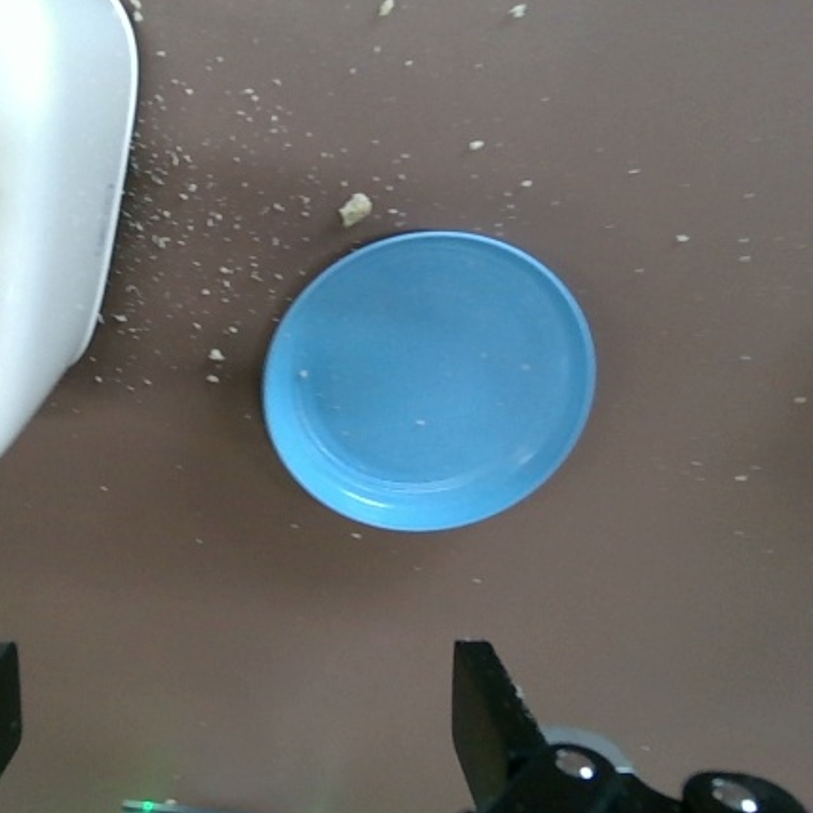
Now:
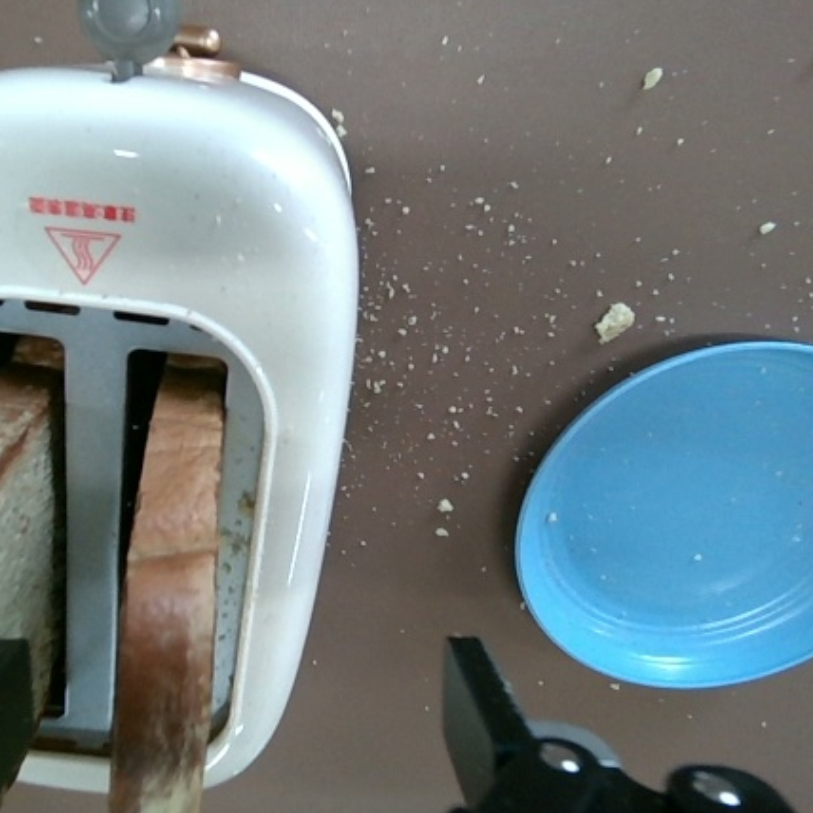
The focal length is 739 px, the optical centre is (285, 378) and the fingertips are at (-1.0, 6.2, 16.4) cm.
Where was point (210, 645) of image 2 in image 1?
out of view
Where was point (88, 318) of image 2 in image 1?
out of view
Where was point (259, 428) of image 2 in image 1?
out of view
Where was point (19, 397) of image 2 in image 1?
out of view
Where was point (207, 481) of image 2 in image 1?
out of view
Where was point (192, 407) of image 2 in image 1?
out of view
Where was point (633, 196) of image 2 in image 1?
[372, 104]
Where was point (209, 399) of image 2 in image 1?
out of view
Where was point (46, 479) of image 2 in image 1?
out of view
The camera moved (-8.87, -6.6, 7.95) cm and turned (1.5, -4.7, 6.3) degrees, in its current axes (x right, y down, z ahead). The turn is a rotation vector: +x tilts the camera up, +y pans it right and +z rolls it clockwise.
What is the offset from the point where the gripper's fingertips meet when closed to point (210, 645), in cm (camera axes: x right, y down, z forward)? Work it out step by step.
Match in image 1: out of view, so can't triangulate
Estimated depth ≈ 14.5 cm
Right of the camera = (x - centre x) · depth / focal length = (210 - 285) · 14.5 / 739 = -1.5 cm
Down from the camera = (y - centre y) · depth / focal length = (645 - 378) · 14.5 / 739 = 5.2 cm
Offset = (right, down, depth) - fingertips = (-1.5, 5.2, 14.5) - (-1.0, 6.2, 16.4) = (-0.5, -1.0, -1.9) cm
Is that point where the fingertips would close? maybe
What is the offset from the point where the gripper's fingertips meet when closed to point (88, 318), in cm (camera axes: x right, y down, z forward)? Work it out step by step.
Match in image 1: out of view, so can't triangulate
Estimated depth ≈ 18.2 cm
Right of the camera = (x - centre x) · depth / focal length = (88 - 285) · 18.2 / 739 = -4.9 cm
Down from the camera = (y - centre y) · depth / focal length = (318 - 378) · 18.2 / 739 = -1.5 cm
Offset = (right, down, depth) - fingertips = (-4.9, -1.5, 18.2) - (-1.0, 6.2, 16.4) = (-3.9, -7.7, 1.8) cm
Is that point where the fingertips would close? no
